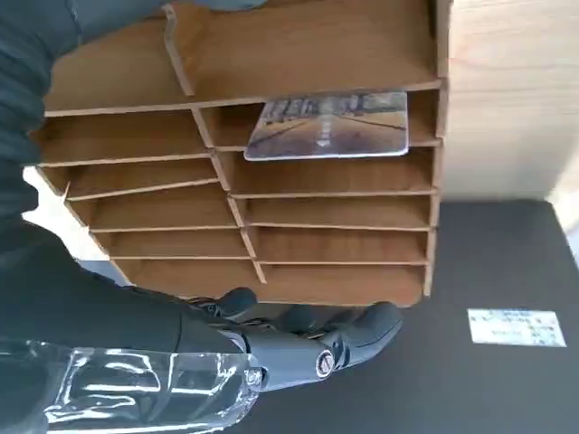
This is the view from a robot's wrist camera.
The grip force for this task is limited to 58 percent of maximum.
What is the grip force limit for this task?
58 percent of maximum.
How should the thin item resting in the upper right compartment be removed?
It should be grasped gently by its protruding edge and drawn straight out so that it does not bend or catch on the divider.
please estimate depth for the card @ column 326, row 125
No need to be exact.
Looking through the camera, the card @ column 326, row 125 is about 14 cm away.
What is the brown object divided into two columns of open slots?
It is a compartmented rack or shelf organizer that appears to be made of wood or fiberboard.
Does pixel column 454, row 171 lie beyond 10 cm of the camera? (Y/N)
Y
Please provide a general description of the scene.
A dark robotic hand, with clear plastic wrapped around part of it, is positioned near a brown rack of open compartments. One compartment holds a flat item with a printed picture, while most of the other visible compartments are empty. The rack is set against a dark surface that bears a small white label, with a pale wooden surface nearby.
